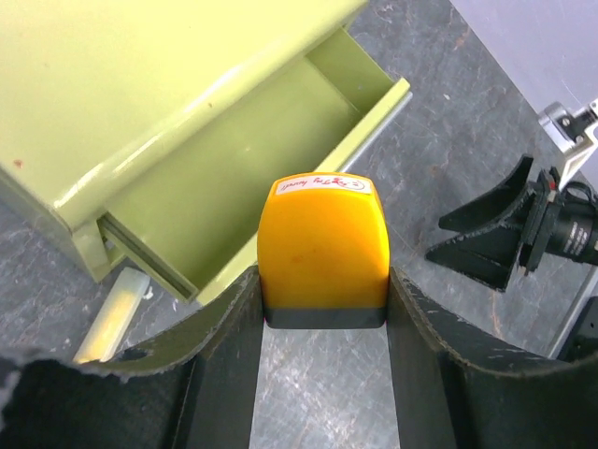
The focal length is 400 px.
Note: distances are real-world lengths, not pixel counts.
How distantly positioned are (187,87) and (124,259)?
186mm

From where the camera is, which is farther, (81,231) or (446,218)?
(446,218)

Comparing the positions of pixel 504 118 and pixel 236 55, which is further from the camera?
pixel 504 118

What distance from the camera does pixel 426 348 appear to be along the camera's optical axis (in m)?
0.083

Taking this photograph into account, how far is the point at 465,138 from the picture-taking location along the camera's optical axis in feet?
1.758

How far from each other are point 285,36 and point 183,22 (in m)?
0.061

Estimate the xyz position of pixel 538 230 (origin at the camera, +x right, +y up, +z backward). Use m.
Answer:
(0.206, -0.005, -0.330)

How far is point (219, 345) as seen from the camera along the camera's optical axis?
0.084 m

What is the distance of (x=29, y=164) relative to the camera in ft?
0.572

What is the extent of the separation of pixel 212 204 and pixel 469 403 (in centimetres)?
26.9

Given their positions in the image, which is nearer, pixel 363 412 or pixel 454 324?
pixel 454 324

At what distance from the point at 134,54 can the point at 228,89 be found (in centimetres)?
4.8

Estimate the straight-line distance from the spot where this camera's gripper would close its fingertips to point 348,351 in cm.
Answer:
26.8

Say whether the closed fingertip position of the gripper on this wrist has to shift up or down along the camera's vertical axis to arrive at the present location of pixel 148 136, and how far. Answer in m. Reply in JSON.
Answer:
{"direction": "up", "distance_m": 0.061}

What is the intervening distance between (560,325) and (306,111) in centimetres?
43.1

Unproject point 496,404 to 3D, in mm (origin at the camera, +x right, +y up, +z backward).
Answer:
(25, -23, -49)

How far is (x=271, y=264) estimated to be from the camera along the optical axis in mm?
128

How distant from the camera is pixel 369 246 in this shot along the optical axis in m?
0.123

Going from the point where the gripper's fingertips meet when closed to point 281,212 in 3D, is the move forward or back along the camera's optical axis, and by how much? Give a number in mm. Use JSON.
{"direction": "back", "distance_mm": 25}

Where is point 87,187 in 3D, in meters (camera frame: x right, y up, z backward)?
(-0.093, 0.016, -0.185)

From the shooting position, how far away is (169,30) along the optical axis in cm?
21.5

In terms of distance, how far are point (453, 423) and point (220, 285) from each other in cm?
17.9

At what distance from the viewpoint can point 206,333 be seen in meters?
0.088

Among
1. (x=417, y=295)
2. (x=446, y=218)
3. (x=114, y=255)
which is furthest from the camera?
(x=446, y=218)

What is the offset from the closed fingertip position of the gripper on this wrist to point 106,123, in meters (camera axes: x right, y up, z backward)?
(-0.098, 0.065, -0.042)

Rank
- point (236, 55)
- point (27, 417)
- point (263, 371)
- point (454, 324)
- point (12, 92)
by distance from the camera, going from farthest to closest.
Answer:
point (263, 371), point (236, 55), point (12, 92), point (454, 324), point (27, 417)

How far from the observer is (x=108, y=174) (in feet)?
0.624
